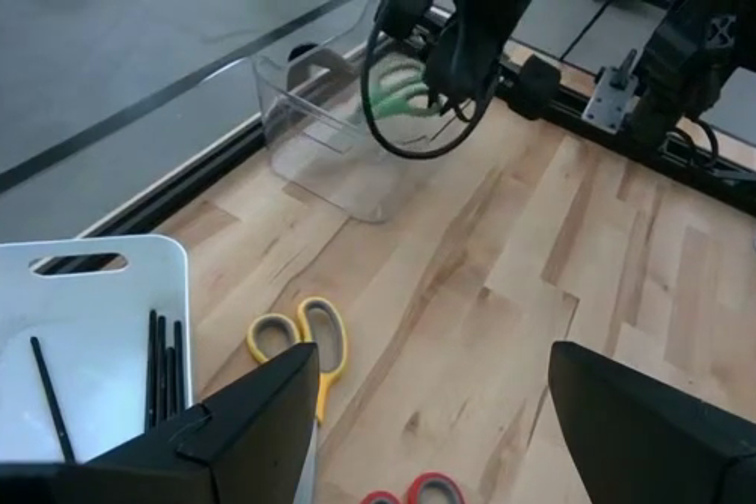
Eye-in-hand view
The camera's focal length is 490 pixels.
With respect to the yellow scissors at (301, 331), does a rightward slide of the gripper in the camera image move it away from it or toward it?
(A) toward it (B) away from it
B
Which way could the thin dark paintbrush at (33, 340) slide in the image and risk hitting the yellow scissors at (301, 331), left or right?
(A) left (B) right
B
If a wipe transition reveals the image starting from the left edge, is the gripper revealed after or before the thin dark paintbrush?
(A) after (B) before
A
